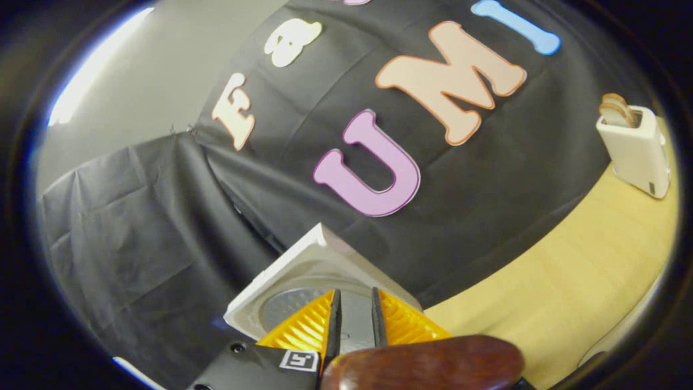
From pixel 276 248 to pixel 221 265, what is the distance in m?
0.21

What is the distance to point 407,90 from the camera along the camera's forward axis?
0.49m

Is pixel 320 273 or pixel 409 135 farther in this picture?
pixel 409 135

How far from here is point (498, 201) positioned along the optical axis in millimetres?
467

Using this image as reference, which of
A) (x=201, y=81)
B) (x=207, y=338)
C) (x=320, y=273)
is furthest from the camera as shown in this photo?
(x=201, y=81)

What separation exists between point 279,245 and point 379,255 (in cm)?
34.7

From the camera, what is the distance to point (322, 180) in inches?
25.96

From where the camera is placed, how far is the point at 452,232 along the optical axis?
0.53 metres

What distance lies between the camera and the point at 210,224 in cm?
67.1

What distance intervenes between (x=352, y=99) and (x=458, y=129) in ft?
0.98

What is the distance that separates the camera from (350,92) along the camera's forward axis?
548 mm

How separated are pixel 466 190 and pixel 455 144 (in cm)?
13.9

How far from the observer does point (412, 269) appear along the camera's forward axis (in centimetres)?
60.6

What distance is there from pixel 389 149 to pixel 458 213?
0.878ft

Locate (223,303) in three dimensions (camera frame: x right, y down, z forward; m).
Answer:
(-0.454, 0.439, 0.590)

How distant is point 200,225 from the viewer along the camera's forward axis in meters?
0.65

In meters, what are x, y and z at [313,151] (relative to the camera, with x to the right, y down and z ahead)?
(-0.103, -0.152, 0.648)

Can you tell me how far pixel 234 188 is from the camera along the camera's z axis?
0.76 metres

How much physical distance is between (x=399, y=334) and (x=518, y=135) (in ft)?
1.93

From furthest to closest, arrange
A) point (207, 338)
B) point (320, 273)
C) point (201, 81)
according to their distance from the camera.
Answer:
point (201, 81) > point (207, 338) > point (320, 273)

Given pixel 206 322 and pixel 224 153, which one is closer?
pixel 206 322

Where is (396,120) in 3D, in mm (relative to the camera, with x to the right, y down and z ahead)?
(129, -225, 524)

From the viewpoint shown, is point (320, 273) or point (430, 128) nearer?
point (320, 273)
